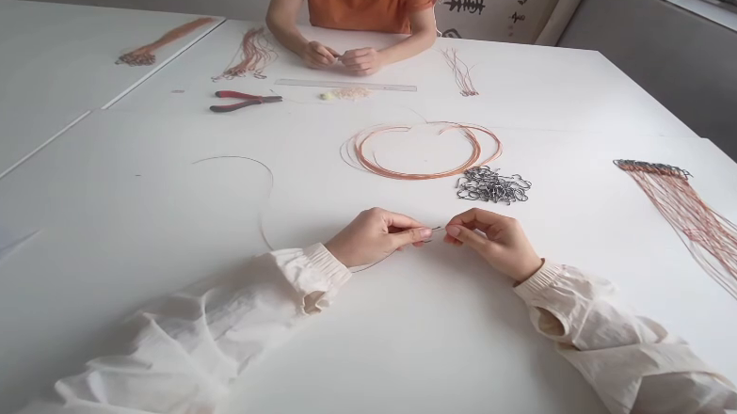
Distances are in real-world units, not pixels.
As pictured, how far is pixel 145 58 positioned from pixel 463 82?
28.07 inches

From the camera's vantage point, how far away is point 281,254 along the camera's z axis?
0.33m

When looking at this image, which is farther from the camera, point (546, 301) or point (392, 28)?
point (392, 28)

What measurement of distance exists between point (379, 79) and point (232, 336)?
25.91 inches

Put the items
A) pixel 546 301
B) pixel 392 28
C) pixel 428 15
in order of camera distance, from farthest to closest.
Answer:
pixel 392 28 → pixel 428 15 → pixel 546 301

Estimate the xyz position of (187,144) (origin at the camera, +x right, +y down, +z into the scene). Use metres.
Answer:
(-0.283, -0.138, 0.532)

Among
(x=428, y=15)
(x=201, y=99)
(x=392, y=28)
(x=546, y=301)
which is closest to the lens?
(x=546, y=301)

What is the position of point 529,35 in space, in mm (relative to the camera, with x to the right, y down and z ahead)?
(891, -1274, 1360)

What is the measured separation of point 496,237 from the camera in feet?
1.11

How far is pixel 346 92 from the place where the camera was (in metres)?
0.62

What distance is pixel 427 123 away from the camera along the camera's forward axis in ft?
1.79

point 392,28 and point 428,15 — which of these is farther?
point 392,28

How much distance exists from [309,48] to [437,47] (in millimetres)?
391

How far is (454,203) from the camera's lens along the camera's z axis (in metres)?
0.43

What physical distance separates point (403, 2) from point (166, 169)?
77.3 centimetres

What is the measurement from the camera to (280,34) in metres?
0.75

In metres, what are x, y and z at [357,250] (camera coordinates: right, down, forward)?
(-0.007, 0.057, 0.328)

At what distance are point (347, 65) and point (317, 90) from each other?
0.373 ft

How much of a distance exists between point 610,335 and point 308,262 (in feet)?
1.02

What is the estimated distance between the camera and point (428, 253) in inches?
14.76

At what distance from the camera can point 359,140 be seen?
20.56 inches

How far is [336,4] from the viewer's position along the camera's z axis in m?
0.74
